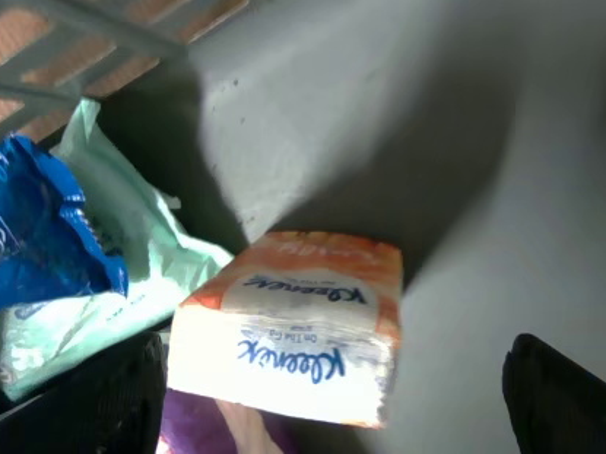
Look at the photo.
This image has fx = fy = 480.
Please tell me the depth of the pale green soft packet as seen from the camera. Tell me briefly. Roughly 17.5 cm.
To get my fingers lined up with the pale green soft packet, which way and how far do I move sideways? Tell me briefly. Estimate: 11.0 cm to the left.
